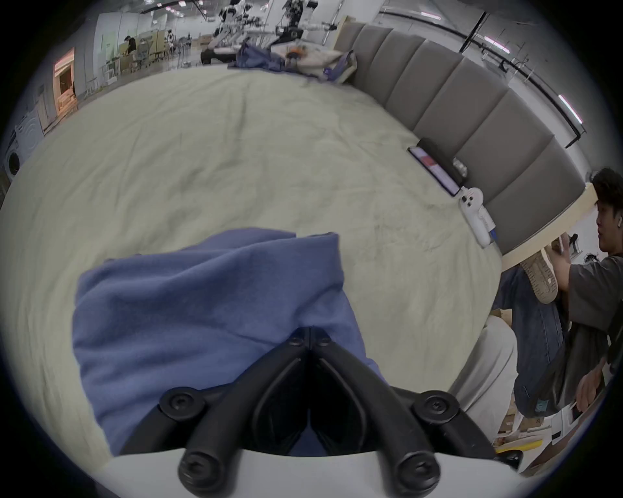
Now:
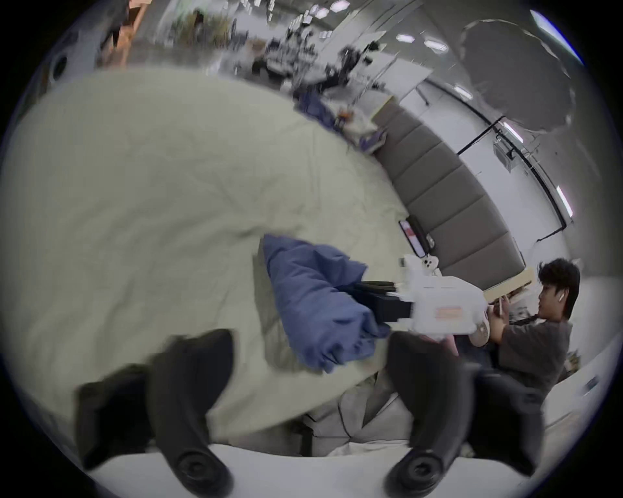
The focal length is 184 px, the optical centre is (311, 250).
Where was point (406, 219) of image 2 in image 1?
[417, 145]
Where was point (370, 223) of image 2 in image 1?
[356, 157]
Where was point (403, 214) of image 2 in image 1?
[410, 139]
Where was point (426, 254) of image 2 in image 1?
[460, 187]
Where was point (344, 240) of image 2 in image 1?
[296, 200]
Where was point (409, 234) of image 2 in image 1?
[429, 164]
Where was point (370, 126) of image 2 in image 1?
[331, 53]
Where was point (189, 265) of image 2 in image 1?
out of view
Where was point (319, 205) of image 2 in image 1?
[237, 156]
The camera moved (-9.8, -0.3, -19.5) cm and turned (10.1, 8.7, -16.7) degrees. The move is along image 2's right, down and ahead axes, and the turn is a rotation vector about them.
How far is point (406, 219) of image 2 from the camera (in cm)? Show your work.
Match in image 1: (417, 145)
Lens distortion: too large to triangulate
Depth by eye: about 68.3 cm
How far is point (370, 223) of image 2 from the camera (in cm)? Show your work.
Match in image 1: (356, 157)
Lens distortion: too large to triangulate
Depth by eye: about 47.3 cm
